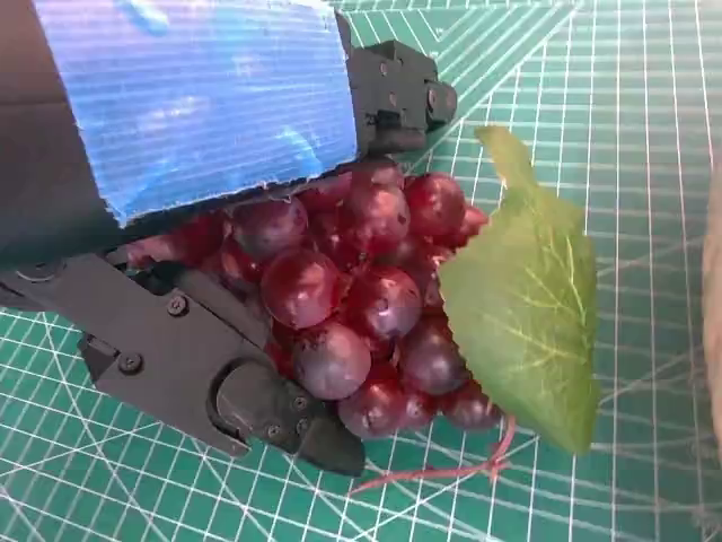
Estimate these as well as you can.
the surface at (520, 477) z-depth = 126 millimeters.
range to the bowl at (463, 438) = Not in the image.
camera proximity the surface at (581, 51) vs the surface at (642, 128) = The surface at (642, 128).
